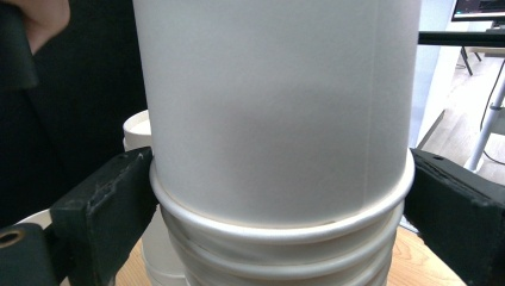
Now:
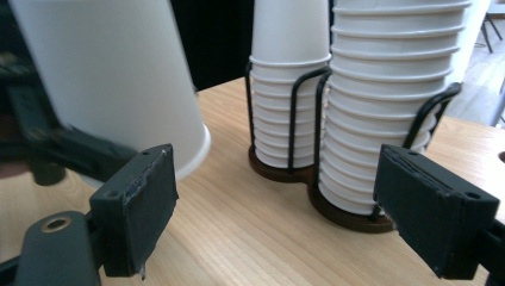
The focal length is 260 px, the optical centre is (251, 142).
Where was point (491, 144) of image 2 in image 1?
out of view
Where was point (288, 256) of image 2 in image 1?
out of view
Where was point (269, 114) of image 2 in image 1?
out of view
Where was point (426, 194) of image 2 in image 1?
on the gripper
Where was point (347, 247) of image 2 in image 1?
out of view
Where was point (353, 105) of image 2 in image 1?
out of view
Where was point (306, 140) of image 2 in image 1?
out of view
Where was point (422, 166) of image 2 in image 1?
on the gripper
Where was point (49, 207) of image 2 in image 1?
out of view
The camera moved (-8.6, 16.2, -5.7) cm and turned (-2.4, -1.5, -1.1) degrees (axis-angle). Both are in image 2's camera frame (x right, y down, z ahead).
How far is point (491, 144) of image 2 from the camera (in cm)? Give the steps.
Match in image 1: out of view, so can't triangulate
Depth by eye ≈ 34.9 cm
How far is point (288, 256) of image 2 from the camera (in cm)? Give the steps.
Match in image 1: out of view, so can't triangulate
Depth by eye ≈ 22.5 cm
